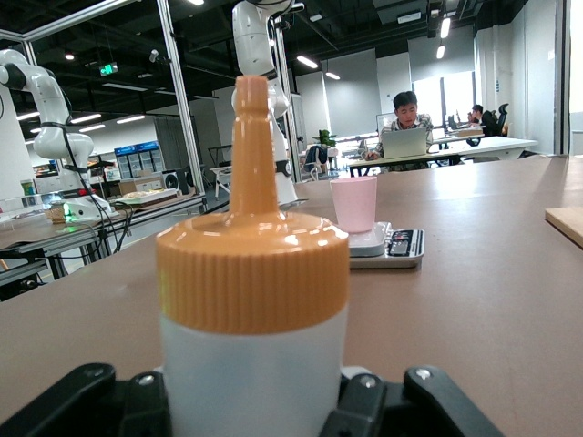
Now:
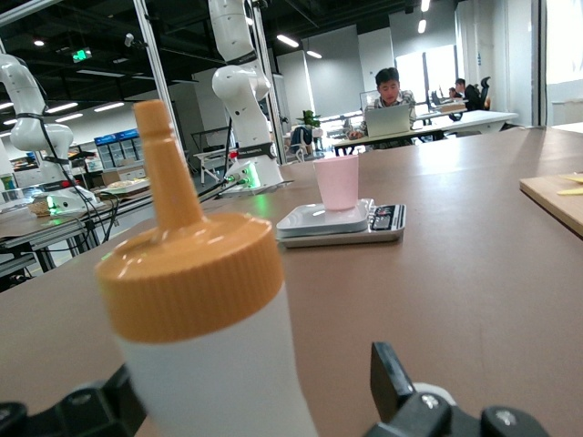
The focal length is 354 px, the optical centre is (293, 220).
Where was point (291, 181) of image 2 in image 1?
[305, 200]
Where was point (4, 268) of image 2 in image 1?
[15, 272]
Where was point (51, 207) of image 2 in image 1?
[67, 214]
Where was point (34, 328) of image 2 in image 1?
[36, 339]
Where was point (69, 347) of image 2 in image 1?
[70, 362]
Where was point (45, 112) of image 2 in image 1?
[68, 122]
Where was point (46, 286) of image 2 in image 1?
[54, 295]
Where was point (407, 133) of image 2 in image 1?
[423, 156]
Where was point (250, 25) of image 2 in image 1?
[272, 46]
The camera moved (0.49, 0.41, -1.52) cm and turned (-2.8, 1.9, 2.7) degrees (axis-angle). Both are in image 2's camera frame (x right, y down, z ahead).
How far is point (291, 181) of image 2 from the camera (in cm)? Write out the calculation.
Same point in image 1: (305, 200)
Lens distortion: small
With the camera's turn undone = (305, 200) rotated by (2.8, -1.9, -2.7) degrees = (292, 182)
Parallax in x = 292 - 291 = 1 px, too small to triangulate
Depth by eye ≈ 126.9 cm
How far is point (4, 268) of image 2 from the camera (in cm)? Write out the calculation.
Same point in image 1: (15, 272)
Lens distortion: small
With the camera's turn undone = (15, 272) rotated by (2.8, -1.9, -2.7) degrees = (0, 269)
Parallax in x = 0 - 4 = -4 px, too small to triangulate
Depth by eye ≈ 121.9 cm
